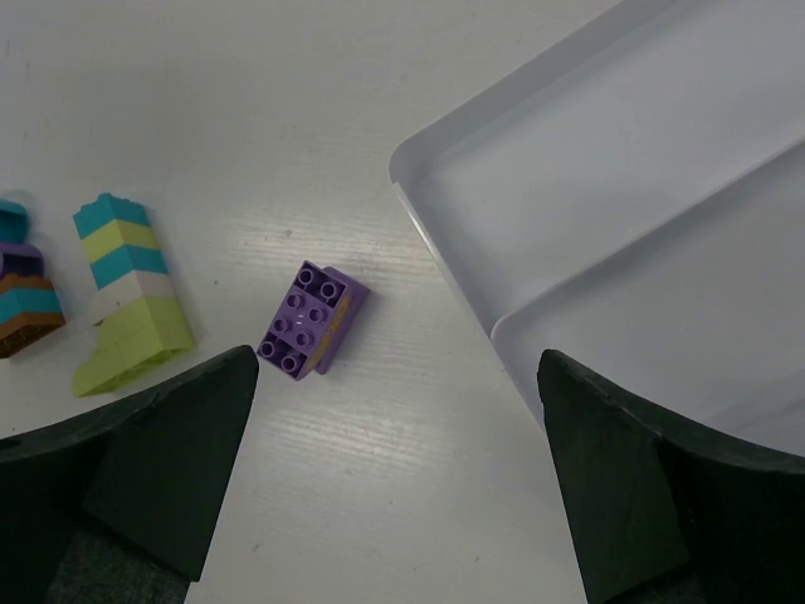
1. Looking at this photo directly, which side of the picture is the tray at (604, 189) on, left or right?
right
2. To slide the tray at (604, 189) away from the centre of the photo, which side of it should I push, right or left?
left
